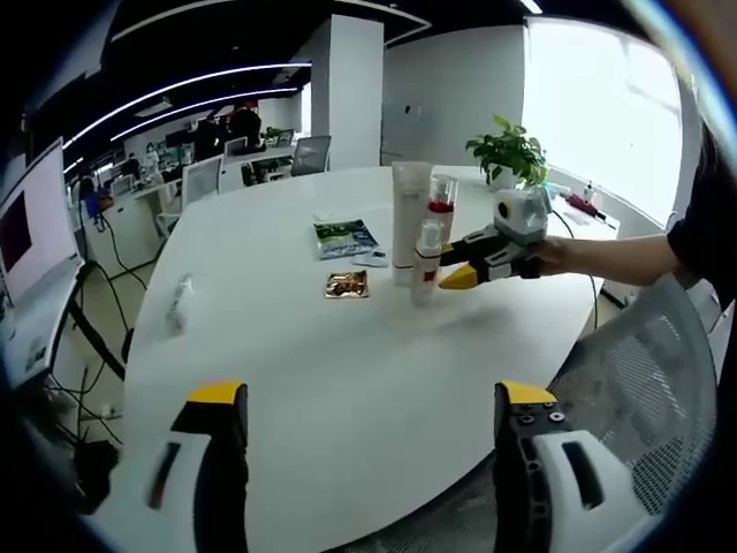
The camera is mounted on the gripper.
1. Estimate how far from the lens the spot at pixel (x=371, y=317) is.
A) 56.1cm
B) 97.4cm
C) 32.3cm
C
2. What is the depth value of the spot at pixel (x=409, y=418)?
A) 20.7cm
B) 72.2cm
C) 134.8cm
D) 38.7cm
A
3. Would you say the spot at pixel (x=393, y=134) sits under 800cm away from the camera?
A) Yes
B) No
A
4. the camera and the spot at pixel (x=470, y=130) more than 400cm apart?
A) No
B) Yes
A
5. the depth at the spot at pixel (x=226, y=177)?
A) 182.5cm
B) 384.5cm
A
